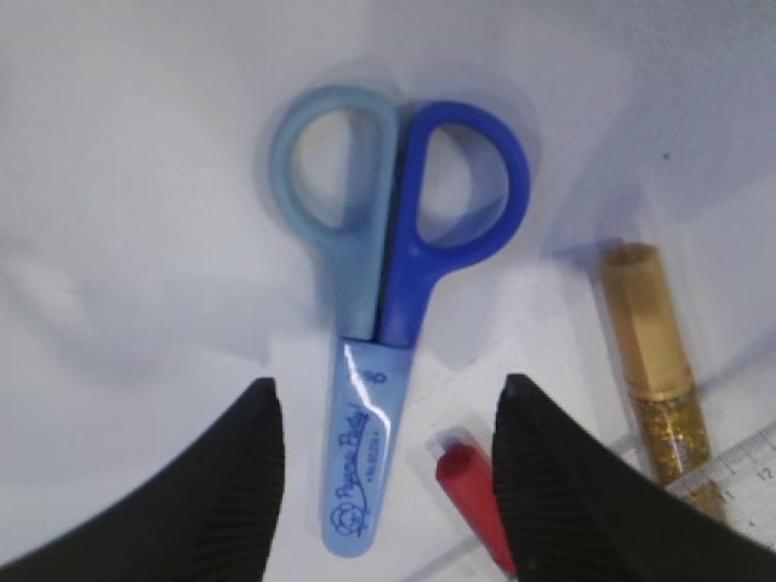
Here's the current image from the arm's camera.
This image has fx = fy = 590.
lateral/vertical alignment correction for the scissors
0.0 inches right / 0.8 inches up
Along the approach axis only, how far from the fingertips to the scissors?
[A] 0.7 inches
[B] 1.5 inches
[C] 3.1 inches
A
